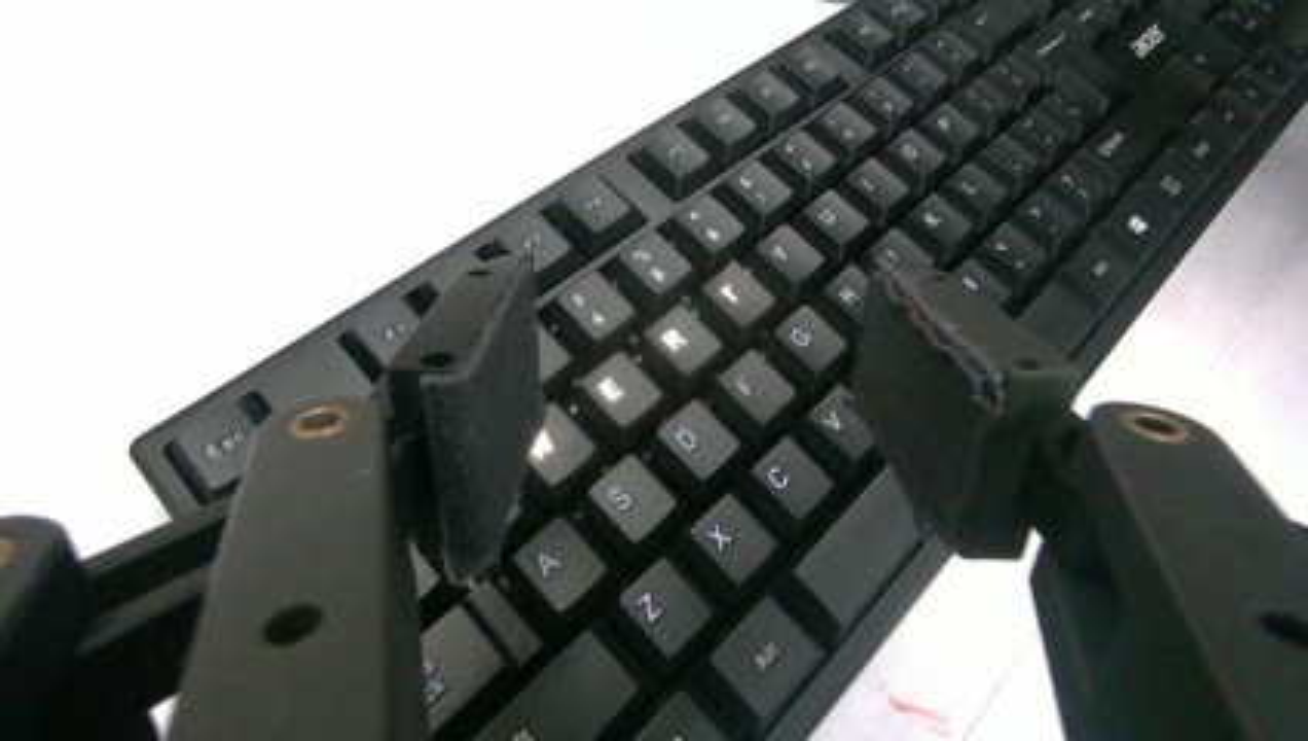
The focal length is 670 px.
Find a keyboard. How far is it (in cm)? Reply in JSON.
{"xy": [1010, 143], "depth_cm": 19.6}
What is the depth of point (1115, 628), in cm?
6.1
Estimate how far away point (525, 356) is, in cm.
10.7
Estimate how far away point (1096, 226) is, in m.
0.191
